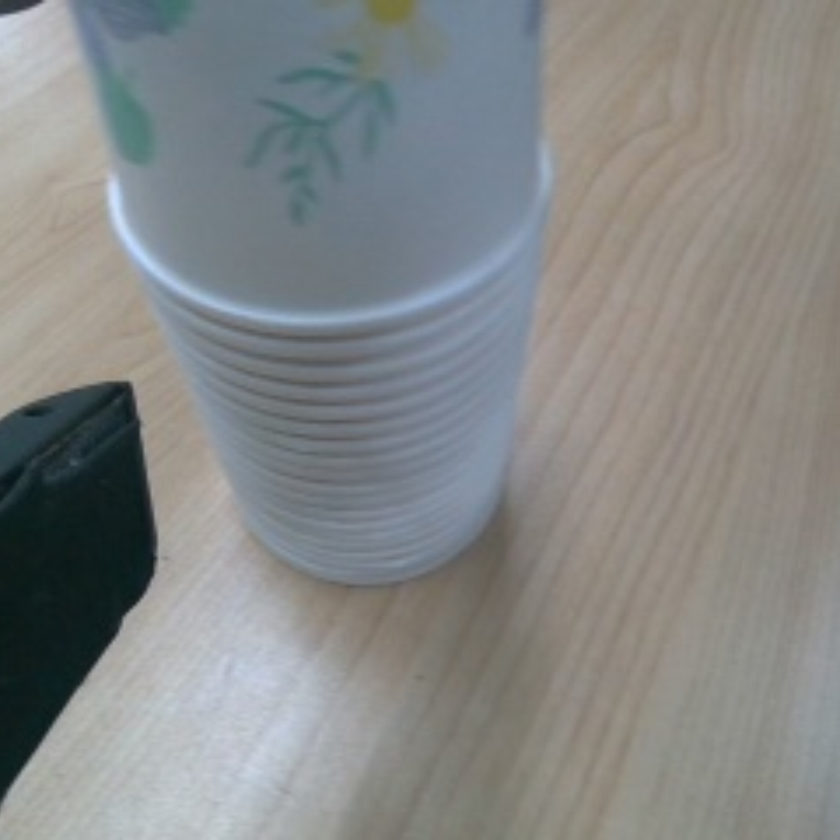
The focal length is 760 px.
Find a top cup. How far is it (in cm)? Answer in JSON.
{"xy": [327, 120], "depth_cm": 8.6}
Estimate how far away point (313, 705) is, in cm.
17.3
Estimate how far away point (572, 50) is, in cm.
32.8
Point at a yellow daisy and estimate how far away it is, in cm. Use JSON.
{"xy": [376, 36], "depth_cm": 8.0}
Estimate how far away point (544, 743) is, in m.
0.171
